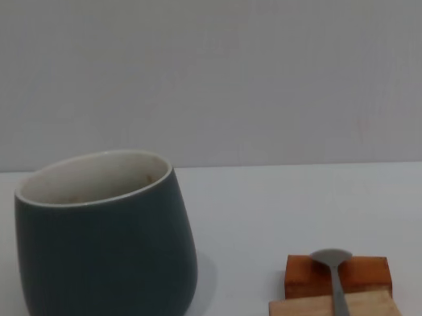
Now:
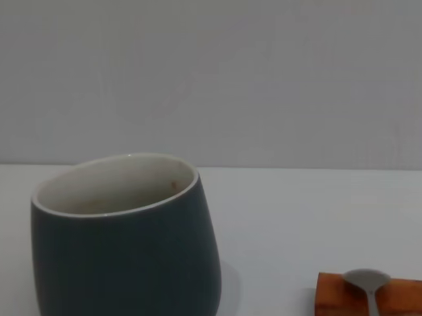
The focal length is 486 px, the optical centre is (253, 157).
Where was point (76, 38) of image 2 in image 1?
[48, 46]
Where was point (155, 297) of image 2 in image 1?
[135, 279]
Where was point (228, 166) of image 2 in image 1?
[201, 165]
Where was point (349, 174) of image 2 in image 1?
[317, 168]
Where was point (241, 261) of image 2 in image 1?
[215, 251]
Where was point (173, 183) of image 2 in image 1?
[149, 177]
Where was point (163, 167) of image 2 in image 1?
[138, 162]
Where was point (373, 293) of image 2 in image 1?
[336, 267]
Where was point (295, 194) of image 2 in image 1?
[266, 188]
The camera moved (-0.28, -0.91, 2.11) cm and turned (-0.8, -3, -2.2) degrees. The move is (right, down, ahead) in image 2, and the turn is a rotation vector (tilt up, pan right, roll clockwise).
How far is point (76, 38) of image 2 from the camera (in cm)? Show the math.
In image 1: (48, 46)
Lens distortion: small
Corrected for the turn = (48, 46) rotated by (0.8, 3, 2.2) degrees = (81, 34)
Parallax in x = 81 - 76 = 5 px, too small to triangulate
Estimated depth: about 45.7 cm
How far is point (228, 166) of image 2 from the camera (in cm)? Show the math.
In image 1: (201, 165)
Lens distortion: small
Corrected for the turn = (201, 165) rotated by (0.8, 3, 2.2) degrees = (226, 157)
Parallax in y = 157 - 166 = -9 px, too small to triangulate
Estimated depth: about 49.6 cm
